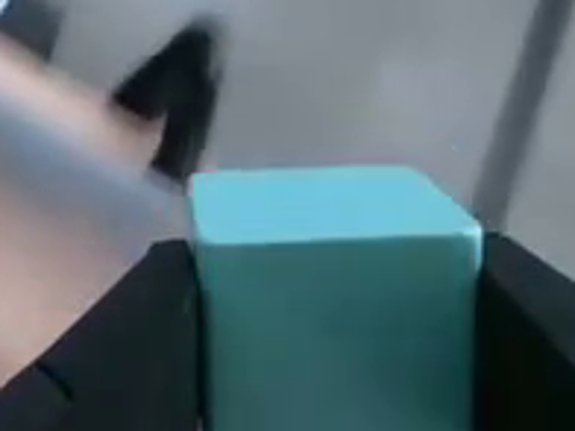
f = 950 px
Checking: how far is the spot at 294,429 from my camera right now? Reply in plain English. The picture puts the spot at 294,429 at a depth of 9.7 cm.
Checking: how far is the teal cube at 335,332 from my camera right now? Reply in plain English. The picture puts the teal cube at 335,332 at a depth of 9.4 cm.
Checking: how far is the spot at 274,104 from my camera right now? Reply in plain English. The picture puts the spot at 274,104 at a depth of 141.3 cm.
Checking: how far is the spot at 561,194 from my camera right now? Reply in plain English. The picture puts the spot at 561,194 at a depth of 165.5 cm.
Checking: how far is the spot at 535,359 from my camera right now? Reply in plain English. The picture puts the spot at 535,359 at a depth of 7.7 cm.
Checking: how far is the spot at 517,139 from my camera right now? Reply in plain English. The picture puts the spot at 517,139 at a depth of 163.6 cm.
